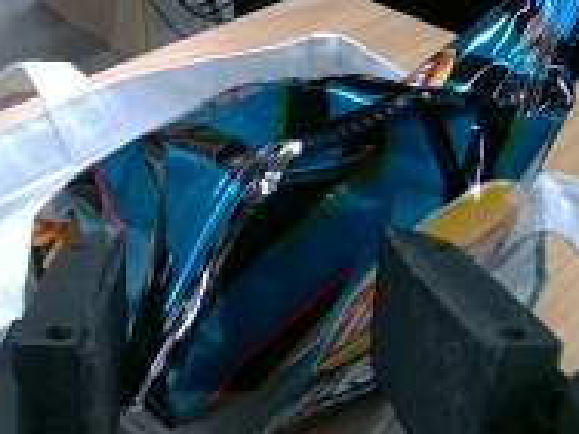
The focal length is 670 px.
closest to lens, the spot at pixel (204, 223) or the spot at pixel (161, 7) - The spot at pixel (204, 223)
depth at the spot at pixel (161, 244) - 0.123 meters
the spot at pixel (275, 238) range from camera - 0.115 meters
